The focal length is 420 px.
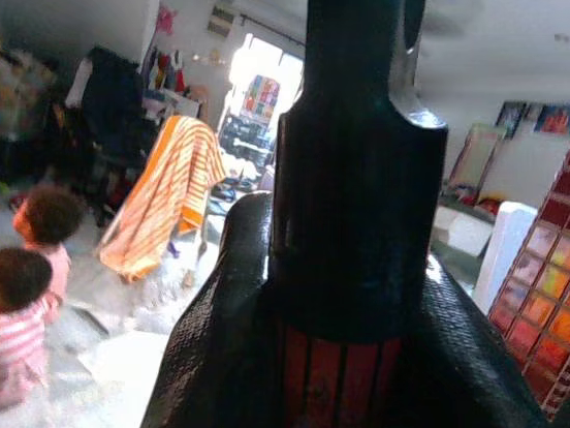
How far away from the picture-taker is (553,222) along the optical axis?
0.66m

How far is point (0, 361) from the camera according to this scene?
0.99 meters

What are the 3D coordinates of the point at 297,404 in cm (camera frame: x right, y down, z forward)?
(0.2, 2.9, 6.3)

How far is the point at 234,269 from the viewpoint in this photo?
0.221ft

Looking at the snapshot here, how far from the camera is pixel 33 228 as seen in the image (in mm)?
1232

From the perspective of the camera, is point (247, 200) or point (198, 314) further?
point (247, 200)

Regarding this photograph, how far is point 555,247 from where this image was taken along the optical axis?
64.2cm

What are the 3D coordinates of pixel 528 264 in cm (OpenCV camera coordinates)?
(39.7, 8.2, 67.1)

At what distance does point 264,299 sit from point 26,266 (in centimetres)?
117.2

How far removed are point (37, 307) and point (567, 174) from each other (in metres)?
1.21

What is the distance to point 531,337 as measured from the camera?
0.61 meters

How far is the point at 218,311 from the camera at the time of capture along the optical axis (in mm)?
60

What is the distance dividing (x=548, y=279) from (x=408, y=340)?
2.275 feet

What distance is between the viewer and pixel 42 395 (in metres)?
1.17

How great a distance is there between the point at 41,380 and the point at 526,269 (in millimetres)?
1220

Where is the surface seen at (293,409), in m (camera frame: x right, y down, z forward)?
(0.001, 0.030, 0.064)

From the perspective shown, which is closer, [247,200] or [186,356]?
[186,356]

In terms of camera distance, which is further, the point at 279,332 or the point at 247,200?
the point at 247,200

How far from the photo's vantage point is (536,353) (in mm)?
598

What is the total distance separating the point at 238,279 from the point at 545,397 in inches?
26.77
